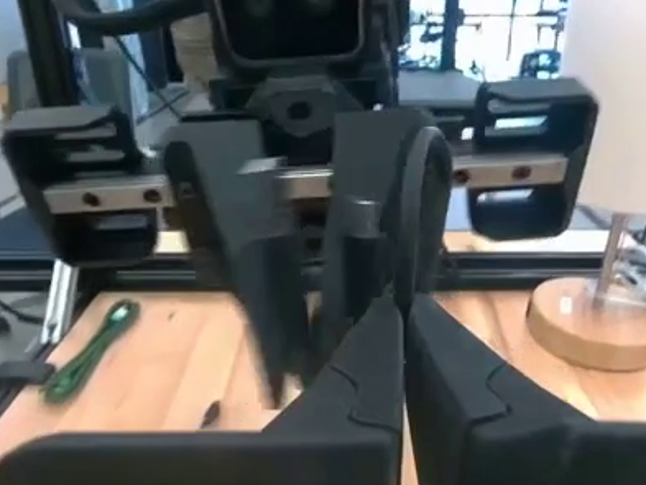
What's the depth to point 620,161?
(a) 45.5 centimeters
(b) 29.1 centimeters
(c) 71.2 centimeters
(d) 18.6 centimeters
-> a
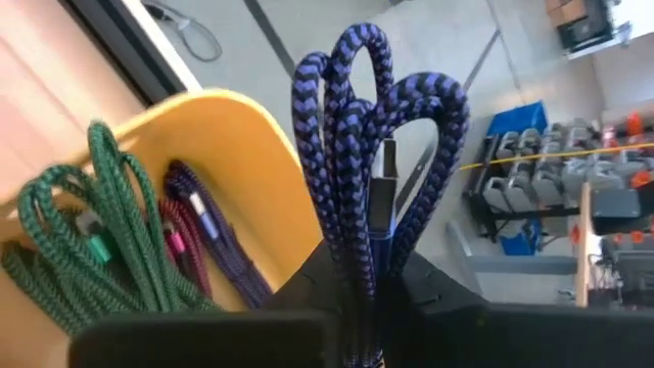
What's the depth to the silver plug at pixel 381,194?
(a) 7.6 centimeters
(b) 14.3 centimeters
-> a
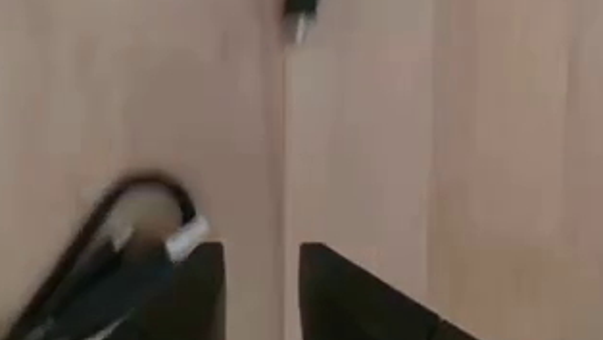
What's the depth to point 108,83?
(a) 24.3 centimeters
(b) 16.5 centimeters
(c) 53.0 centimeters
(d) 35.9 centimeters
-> b
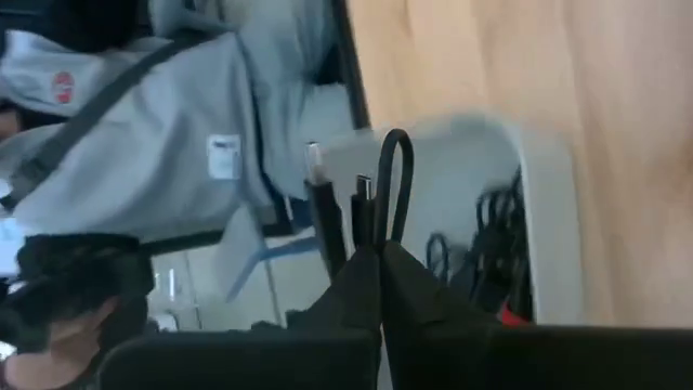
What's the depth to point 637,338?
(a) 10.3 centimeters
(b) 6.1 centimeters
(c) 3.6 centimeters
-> c
